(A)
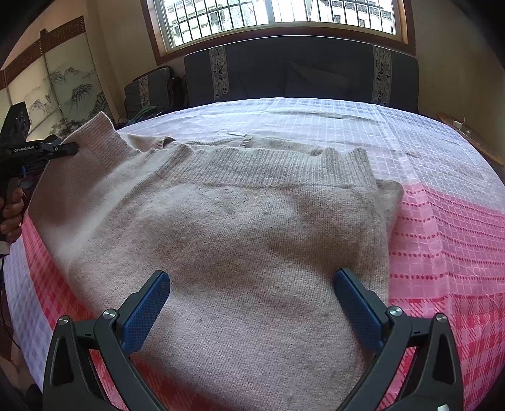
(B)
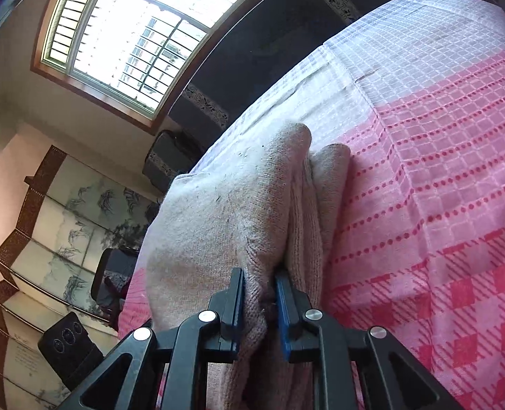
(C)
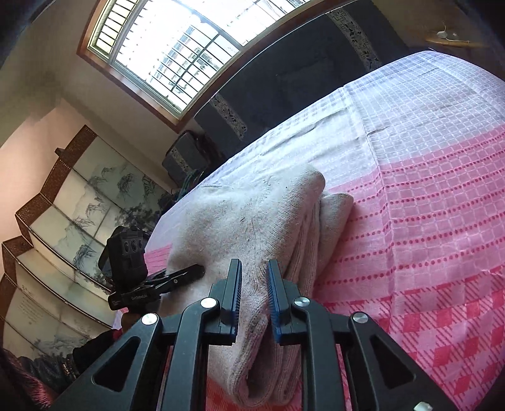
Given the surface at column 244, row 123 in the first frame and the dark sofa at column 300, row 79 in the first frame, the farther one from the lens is the dark sofa at column 300, row 79 in the first frame.
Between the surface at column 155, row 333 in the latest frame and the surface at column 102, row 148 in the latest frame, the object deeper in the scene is the surface at column 102, row 148 in the latest frame.
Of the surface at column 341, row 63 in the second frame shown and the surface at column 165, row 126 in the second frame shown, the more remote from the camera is the surface at column 165, row 126 in the second frame shown.
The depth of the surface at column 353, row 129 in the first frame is 0.267 meters.
